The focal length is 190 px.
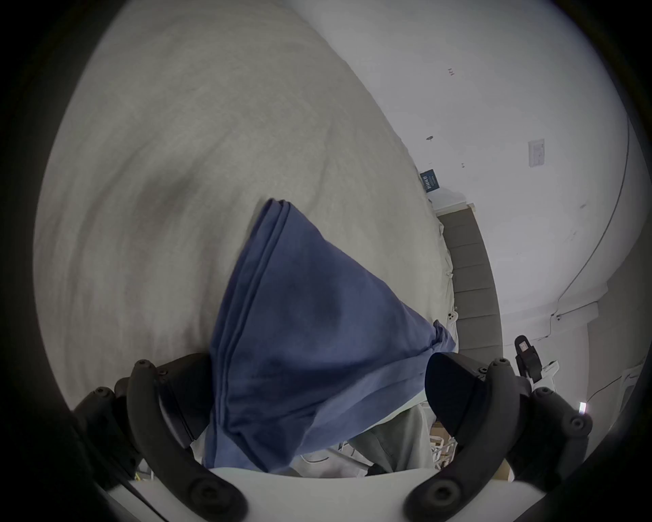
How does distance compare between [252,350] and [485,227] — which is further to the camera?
[485,227]

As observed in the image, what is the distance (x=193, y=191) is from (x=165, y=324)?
65mm

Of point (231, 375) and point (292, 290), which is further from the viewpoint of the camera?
point (292, 290)

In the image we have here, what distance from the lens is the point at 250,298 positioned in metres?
0.096

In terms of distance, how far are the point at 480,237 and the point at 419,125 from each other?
0.769 metres

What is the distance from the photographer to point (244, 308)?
93 mm

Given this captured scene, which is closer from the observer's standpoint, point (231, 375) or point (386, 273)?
point (231, 375)

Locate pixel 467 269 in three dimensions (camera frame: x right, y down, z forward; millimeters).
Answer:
(816, 45, 928)

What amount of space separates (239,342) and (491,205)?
1756mm

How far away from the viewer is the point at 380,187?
0.304 meters

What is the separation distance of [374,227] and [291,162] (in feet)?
0.478

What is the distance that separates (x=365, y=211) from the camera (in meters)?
0.236

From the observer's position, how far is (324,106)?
0.667 ft

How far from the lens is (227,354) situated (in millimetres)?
79

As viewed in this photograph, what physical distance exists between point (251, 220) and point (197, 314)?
6.0 centimetres

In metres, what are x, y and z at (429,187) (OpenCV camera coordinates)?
(0.719, -0.521, 1.158)

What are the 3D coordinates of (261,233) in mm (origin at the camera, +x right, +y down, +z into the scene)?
(-39, -16, 109)

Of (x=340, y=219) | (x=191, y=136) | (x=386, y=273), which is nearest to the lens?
(x=191, y=136)

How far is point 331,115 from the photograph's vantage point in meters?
0.214

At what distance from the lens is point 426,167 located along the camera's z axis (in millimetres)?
1039

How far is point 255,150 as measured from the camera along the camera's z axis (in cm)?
11.3

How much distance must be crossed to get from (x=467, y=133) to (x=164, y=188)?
1327 mm

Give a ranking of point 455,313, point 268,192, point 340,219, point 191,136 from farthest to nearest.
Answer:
1. point 455,313
2. point 340,219
3. point 268,192
4. point 191,136
